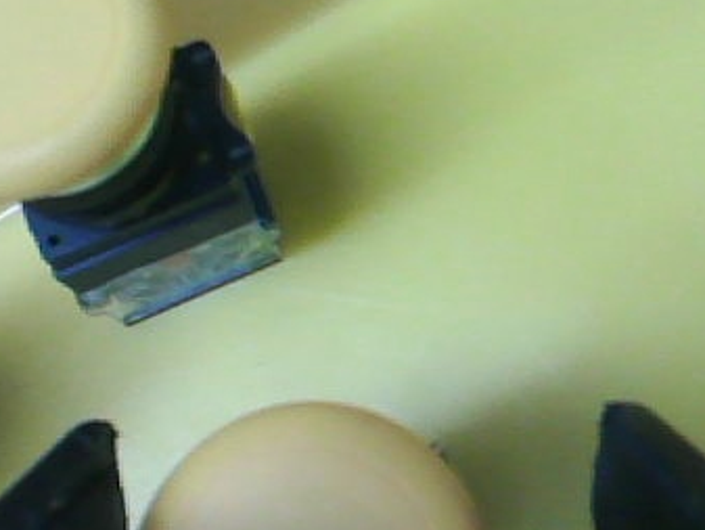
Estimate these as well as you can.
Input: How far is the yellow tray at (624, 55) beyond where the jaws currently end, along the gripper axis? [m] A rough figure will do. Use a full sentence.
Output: Along where the gripper points, the separation between its tips and the yellow tray at (624, 55) is 0.10 meters.
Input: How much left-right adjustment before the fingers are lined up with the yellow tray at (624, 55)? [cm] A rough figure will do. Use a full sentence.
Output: Centering the tool tip on the yellow tray at (624, 55) calls for a sideways translation of 5 centimeters right.
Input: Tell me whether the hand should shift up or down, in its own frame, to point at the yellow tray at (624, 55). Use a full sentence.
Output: To aim directly at the yellow tray at (624, 55), the end effector must shift, in its own frame, up.
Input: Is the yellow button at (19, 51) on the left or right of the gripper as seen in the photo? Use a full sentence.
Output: The yellow button at (19, 51) lies to the gripper's left.
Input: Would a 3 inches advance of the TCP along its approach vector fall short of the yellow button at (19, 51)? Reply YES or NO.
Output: NO.
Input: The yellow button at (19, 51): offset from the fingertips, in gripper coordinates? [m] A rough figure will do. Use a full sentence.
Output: In the tool frame, the offset from the fingertips to the yellow button at (19, 51) is 0.04 meters left, 0.04 meters up and 0.03 meters forward.
